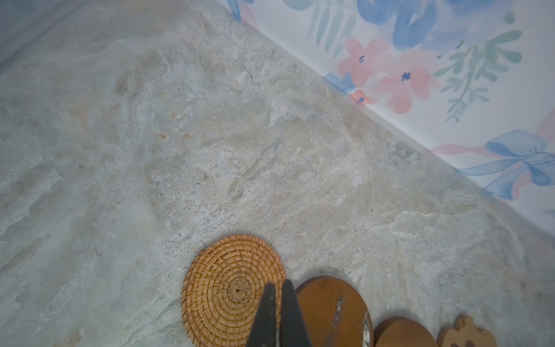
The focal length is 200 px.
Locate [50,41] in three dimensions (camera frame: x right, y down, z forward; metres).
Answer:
(-0.247, -0.135, 0.220)

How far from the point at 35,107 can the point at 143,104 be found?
0.305 feet

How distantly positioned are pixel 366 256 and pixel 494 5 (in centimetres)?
28.6

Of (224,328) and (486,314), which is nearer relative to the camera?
(224,328)

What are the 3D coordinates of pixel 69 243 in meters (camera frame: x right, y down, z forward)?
(-0.187, 0.059, 0.179)

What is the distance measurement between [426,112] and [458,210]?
16.2 centimetres

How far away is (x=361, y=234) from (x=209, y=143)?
8.86 inches

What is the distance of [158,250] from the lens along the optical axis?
197 mm

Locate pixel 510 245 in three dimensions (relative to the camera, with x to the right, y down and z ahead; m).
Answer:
(0.406, 0.117, 0.354)

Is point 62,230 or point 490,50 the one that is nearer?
point 62,230

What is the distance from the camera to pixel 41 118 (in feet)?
0.651

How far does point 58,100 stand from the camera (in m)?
0.207

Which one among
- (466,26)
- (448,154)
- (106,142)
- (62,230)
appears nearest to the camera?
(62,230)

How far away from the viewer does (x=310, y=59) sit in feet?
1.103

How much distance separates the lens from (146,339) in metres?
0.177

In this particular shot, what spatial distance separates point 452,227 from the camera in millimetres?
324

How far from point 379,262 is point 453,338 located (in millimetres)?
133

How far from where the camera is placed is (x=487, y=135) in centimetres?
31.6

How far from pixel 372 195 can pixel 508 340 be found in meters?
0.286

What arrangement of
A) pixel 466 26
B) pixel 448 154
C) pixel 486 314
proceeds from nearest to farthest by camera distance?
1. pixel 466 26
2. pixel 486 314
3. pixel 448 154

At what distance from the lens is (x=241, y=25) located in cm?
30.9

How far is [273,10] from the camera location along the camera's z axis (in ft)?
0.988
